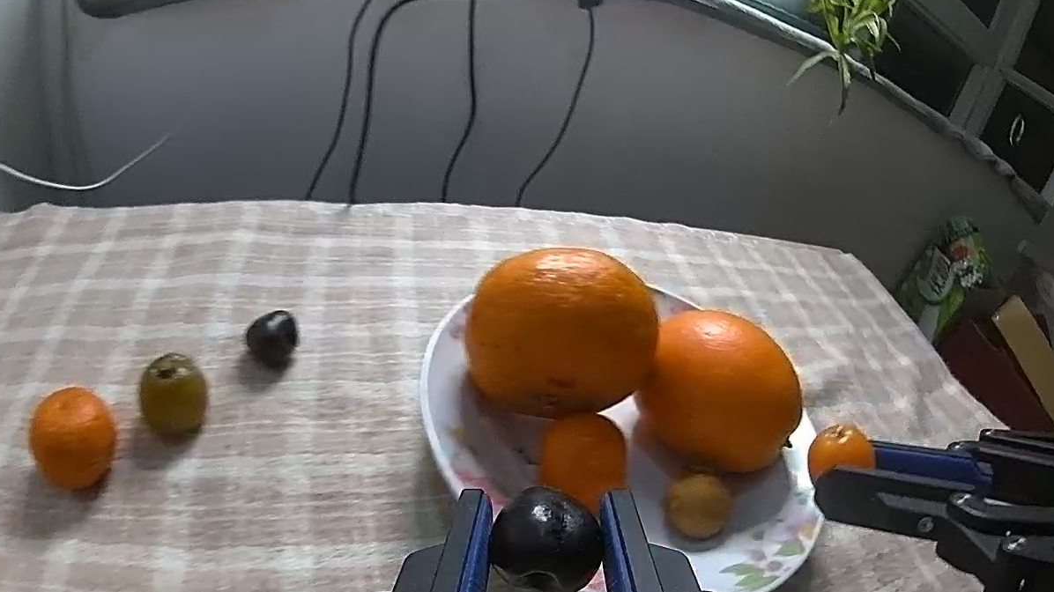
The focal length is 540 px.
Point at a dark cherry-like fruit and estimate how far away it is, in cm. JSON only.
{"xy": [545, 542], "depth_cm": 10.9}
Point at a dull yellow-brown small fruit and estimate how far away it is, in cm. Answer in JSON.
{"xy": [696, 502], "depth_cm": 19.7}
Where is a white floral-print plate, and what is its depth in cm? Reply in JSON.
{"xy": [480, 447], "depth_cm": 19.6}
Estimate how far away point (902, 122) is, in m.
0.550
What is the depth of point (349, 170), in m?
0.444
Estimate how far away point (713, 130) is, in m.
0.515
